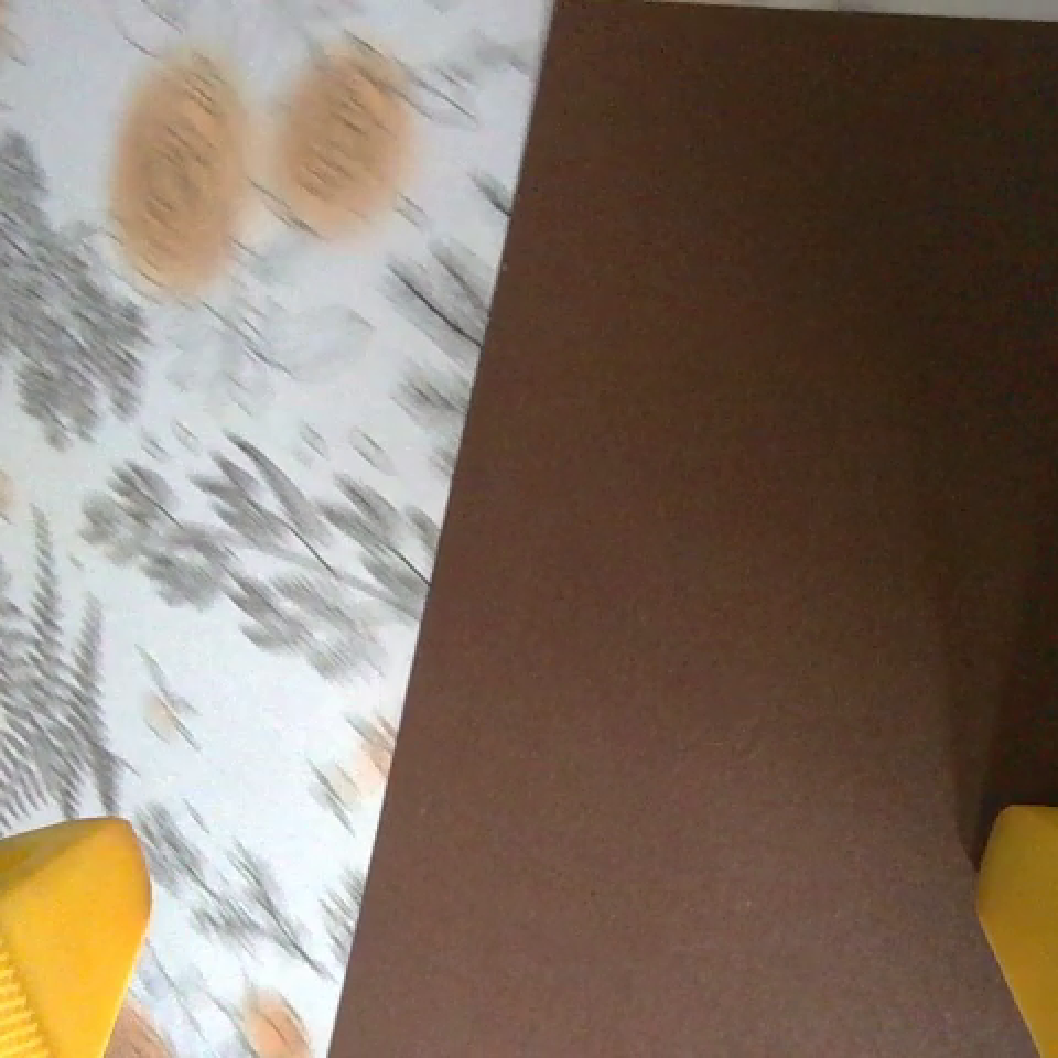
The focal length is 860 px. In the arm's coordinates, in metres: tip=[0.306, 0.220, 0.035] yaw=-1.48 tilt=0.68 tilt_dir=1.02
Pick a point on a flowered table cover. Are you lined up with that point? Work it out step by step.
Flowered table cover: at (137, 441)
Where the gripper would land if lowered vertically: (669, 788)
Offset right in the picture ≈ -0.114 m
Offset up in the picture ≈ 0.050 m
Picture right, in the arm's axes = (cos(yaw), sin(yaw)) = (cos(-1.48), sin(-1.48)) = (0.091, -0.996)
Picture up, in the arm's axes = (-sin(yaw), cos(yaw)) = (0.996, 0.091)
Move = offset right × picture right + offset up × picture up = -0.114 × (0.091, -0.996) + 0.050 × (0.996, 0.091) = (0.039, 0.118) m
Goal = tip + move = (0.306, 0.220) + (0.039, 0.118) = (0.345, 0.338) m
Length of the move = √(0.039² + 0.118²) = 0.124 m
Lined up (within 0.02 m)? 0.124 ≥ 0.02, so no
